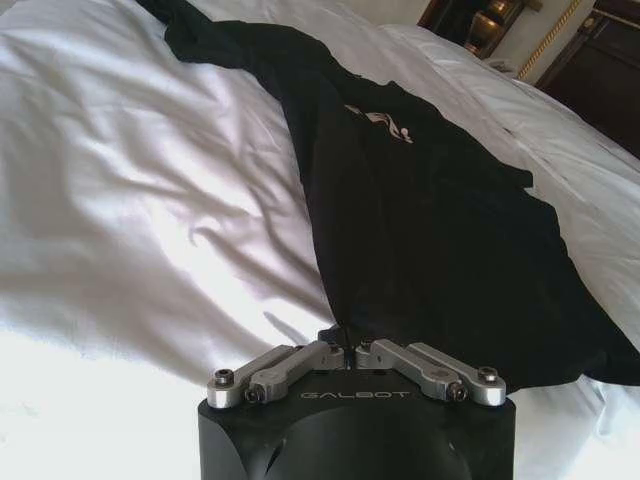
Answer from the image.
Tell me if the black fabric @ (430, 230) is nearer to the camera than 30 centimeters.
a: No b: Yes
a
Give me the depth of the surface at (125, 240).
a: 8.1 centimeters b: 14.3 centimeters c: 25.4 centimeters
c
Roughly how far is the surface at (292, 200) from the black fabric @ (430, 230) in the actual scene?
a: 43.3 centimeters b: 66.0 centimeters c: 28.5 centimeters d: 18.7 centimeters
d
For the surface at (165, 213) and the surface at (120, 273), whose distance to the camera is larger?
a: the surface at (120, 273) b: the surface at (165, 213)
b
Say which is more distant from the camera: the surface at (73, 279) or the surface at (601, 272).
a: the surface at (601, 272) b: the surface at (73, 279)
a
Compute the depth of the surface at (80, 256) in camera coordinates.
a: 9.3 centimeters b: 14.6 centimeters c: 36.0 centimeters d: 22.9 centimeters
d
